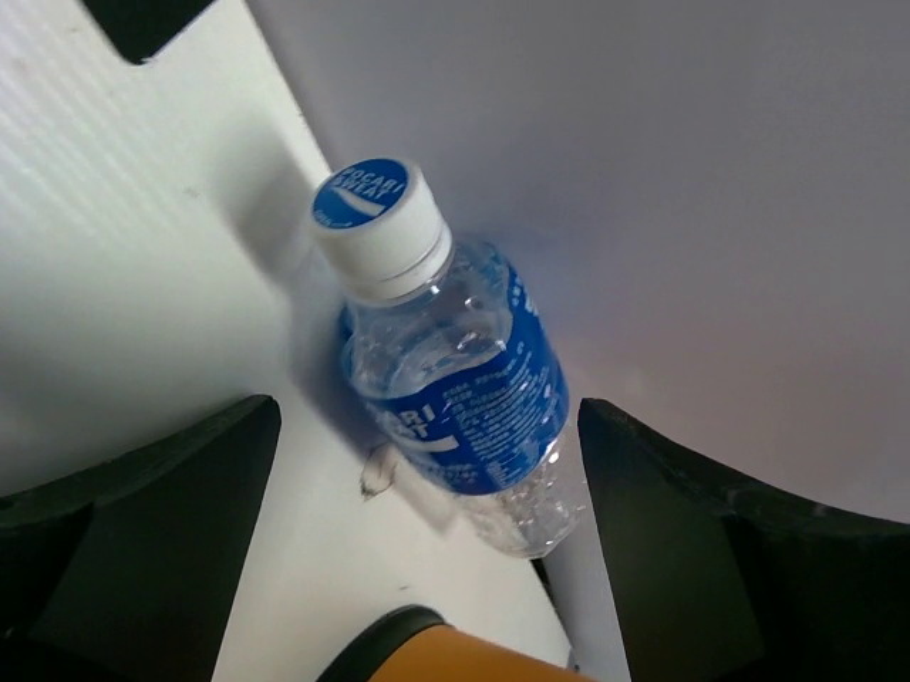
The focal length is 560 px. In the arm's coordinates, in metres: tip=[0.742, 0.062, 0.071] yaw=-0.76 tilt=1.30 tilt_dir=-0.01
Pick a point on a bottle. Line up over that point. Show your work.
Bottle: at (450, 363)
Spot straight below the gripper: (407, 407)
Gap right in the picture ~ 0.003 m
Gap up in the picture ~ 0.013 m
Picture right, in the arm's axes = (cos(yaw), sin(yaw)) = (cos(-0.76), sin(-0.76)) = (0.725, -0.689)
Picture up, in the arm's axes = (-sin(yaw), cos(yaw)) = (0.689, 0.725)
Move = gap right * picture right + gap up * picture up = 0.003 * (0.725, -0.689) + 0.013 * (0.689, 0.725) = (0.011, 0.007) m
Target = tip + move = (0.742, 0.062) + (0.011, 0.007) = (0.753, 0.069) m
Distance to move = sqrt(0.011**2 + 0.007**2) = 0.013 m
Already lined up (within 0.02 m)? 0.013 < 0.02, so yes
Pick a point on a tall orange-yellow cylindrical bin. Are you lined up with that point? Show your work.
Tall orange-yellow cylindrical bin: at (408, 645)
Spot straight below the gripper: (407, 407)
Gap right in the picture ~ 0.048 m
Gap up in the picture ~ -0.114 m
Picture right, in the arm's axes = (cos(yaw), sin(yaw)) = (cos(-0.76), sin(-0.76)) = (0.725, -0.689)
Picture up, in the arm's axes = (-sin(yaw), cos(yaw)) = (0.689, 0.725)
Move = gap right * picture right + gap up * picture up = 0.048 * (0.725, -0.689) + (-0.114) * (0.689, 0.725) = (-0.044, -0.116) m
Target = tip + move = (0.742, 0.062) + (-0.044, -0.116) = (0.698, -0.054) m
Distance to move = sqrt((-0.044)**2 + (-0.116)**2) = 0.124 m
Lined up (within 0.02 m)? 0.124 >= 0.02, so no
